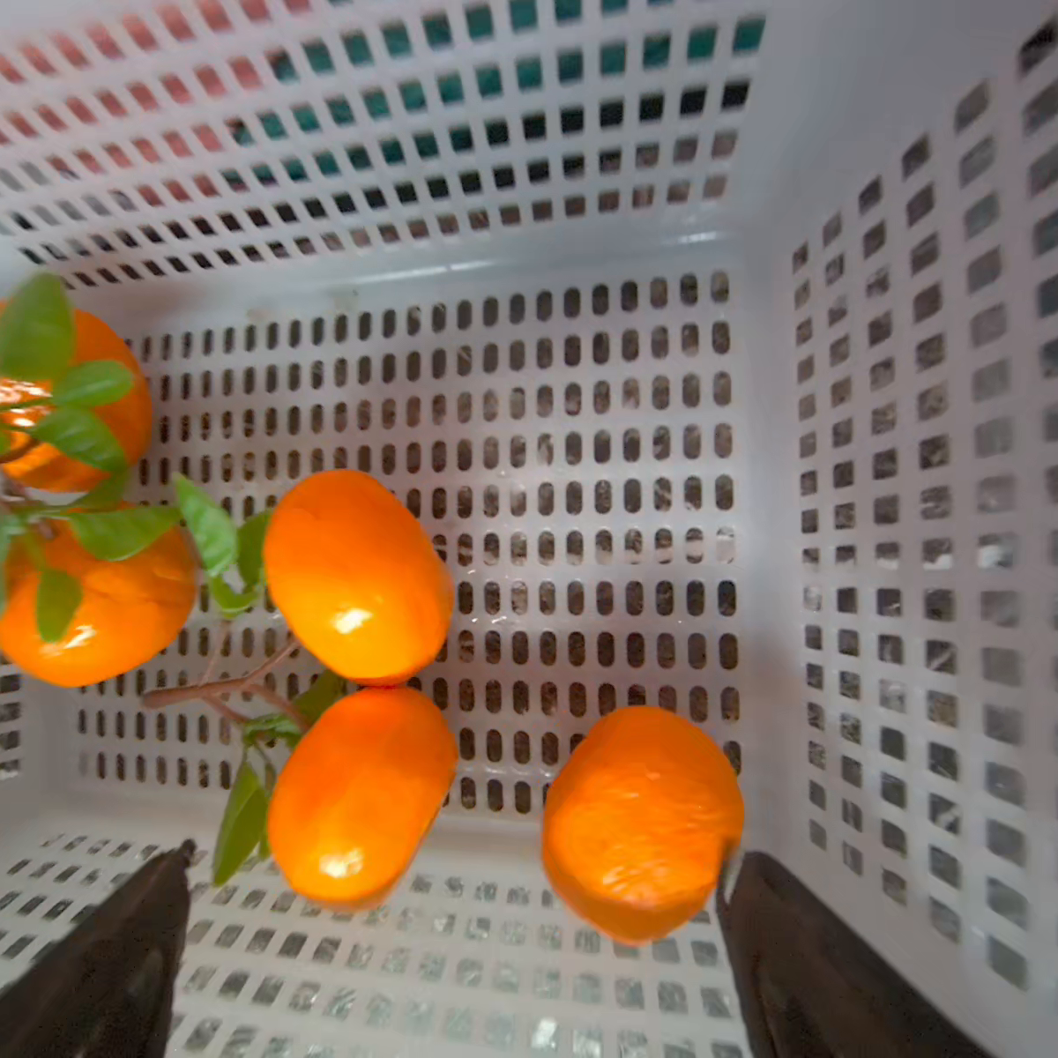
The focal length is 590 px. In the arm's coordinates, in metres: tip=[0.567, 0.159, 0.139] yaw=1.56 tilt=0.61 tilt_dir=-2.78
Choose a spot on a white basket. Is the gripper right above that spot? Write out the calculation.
White basket: pixel (441, 139)
Where the gripper would land: (537, 739)
Offset right in the image ~ -0.020 m
Offset up in the image ~ 0.167 m
Image right, in the arm's axes = (cos(yaw), sin(yaw)) = (cos(1.56), sin(1.56)) = (0.011, 1.000)
Image up, in the arm's axes = (-sin(yaw), cos(yaw)) = (-1.000, 0.011)
Move = offset right * image right + offset up * image up = -0.020 * (0.011, 1.000) + 0.167 * (-1.000, 0.011) = (-0.167, -0.018) m
Goal = tip + move = (0.567, 0.159) + (-0.167, -0.018) = (0.400, 0.141) m
Length of the move = sqrt((-0.167)**2 + (-0.018)**2) = 0.168 m
Lined up (within 0.02 m)? 0.168 >= 0.02, so no
